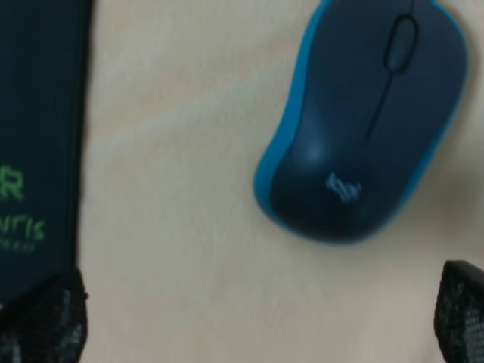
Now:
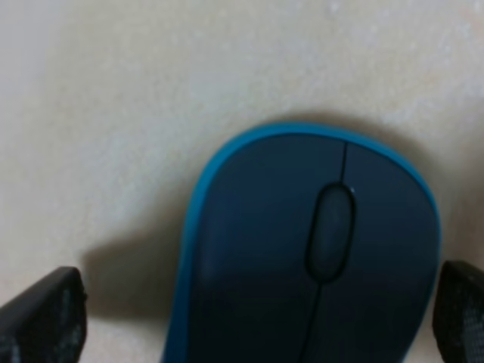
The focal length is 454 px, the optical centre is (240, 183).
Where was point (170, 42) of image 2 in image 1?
out of view
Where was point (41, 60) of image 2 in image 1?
out of view
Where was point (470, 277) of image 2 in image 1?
on the gripper
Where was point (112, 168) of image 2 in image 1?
[246, 16]
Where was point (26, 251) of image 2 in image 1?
[176, 75]
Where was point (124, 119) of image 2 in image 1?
out of view
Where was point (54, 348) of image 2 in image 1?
on the gripper
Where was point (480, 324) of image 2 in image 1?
on the gripper
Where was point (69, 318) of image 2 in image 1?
on the gripper
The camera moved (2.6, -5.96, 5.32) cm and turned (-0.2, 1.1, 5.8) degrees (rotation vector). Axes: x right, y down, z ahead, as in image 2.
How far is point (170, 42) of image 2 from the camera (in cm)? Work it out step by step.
In image 1: out of view, so can't triangulate
Estimated depth ≈ 11.0 cm
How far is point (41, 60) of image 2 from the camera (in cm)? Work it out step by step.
In image 1: out of view, so can't triangulate
Estimated depth ≈ 11.2 cm
